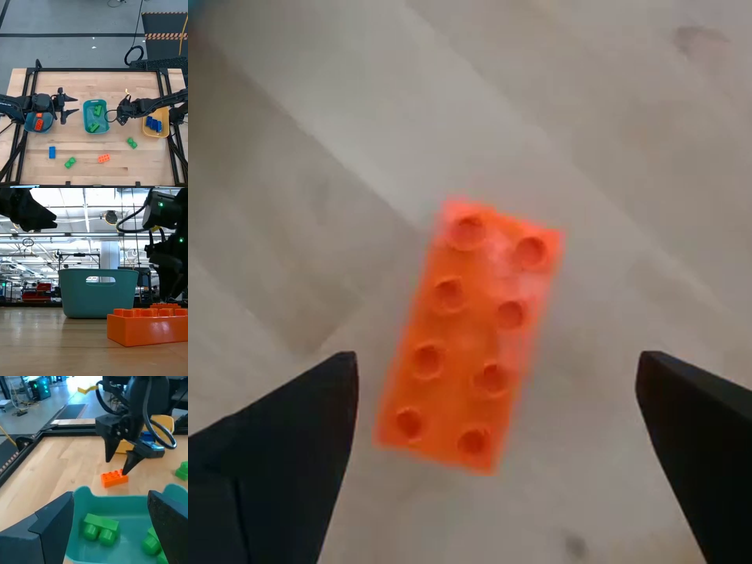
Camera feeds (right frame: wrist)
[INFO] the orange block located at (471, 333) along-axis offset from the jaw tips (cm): 1.8
